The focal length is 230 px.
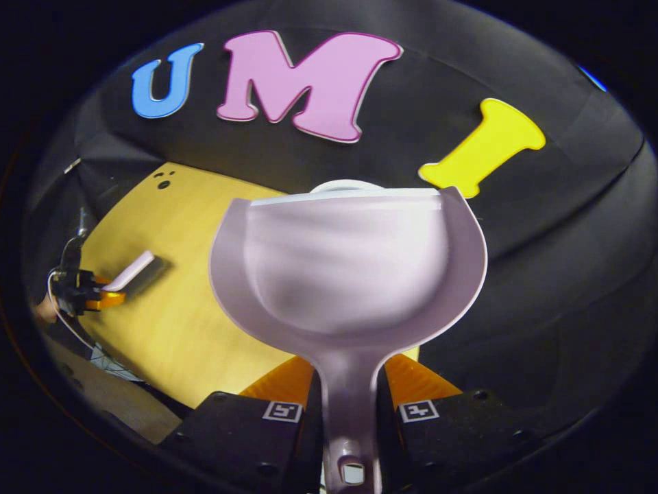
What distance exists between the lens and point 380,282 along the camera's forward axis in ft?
0.562

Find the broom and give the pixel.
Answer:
(129, 270)

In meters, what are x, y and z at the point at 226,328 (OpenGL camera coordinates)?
(-0.226, -0.195, -0.406)

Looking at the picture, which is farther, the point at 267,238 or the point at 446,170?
the point at 446,170

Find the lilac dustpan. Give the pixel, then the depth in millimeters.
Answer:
(348, 267), 180 millimeters

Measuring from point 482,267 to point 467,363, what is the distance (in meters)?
0.662

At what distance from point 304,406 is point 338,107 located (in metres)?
0.432

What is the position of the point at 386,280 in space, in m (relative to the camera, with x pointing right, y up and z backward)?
(0.046, -0.031, -0.171)

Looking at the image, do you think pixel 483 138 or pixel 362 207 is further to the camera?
pixel 483 138

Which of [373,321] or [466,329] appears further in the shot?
[466,329]

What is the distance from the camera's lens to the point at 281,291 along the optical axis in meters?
0.179

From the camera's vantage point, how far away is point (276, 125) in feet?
1.269

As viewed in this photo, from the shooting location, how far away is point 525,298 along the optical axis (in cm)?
39.7

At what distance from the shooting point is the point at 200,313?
1.338 feet

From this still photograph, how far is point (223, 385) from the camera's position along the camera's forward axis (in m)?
0.324

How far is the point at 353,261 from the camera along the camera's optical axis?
181 millimetres

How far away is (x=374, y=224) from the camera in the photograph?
188 mm

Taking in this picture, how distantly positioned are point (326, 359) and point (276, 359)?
348mm
